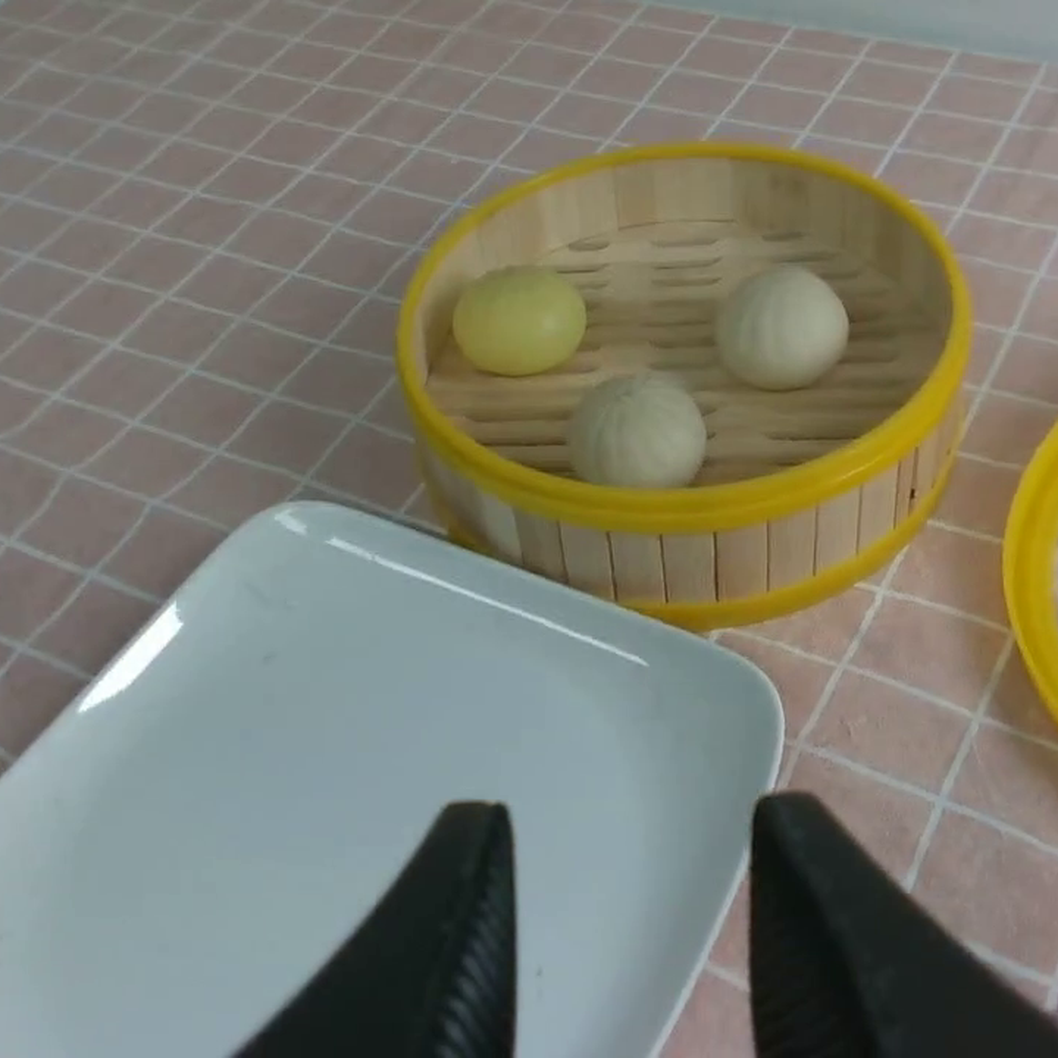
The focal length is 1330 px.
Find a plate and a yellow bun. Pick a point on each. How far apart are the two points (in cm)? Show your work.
Plate: pixel (365, 678), depth: about 49.1 cm
Yellow bun: pixel (522, 306), depth: about 53.9 cm
Difference in the image plane: about 15.6 cm
Depth difference = 53.9 - 49.1 = 4.8 cm
Total distance = sqrt(difference in the image plane^2 + depth difference^2) = sqrt(15.6^2 + 4.8^2) = 16.3 cm
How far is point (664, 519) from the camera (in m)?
0.457
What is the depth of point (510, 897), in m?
0.108
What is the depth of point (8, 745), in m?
0.497
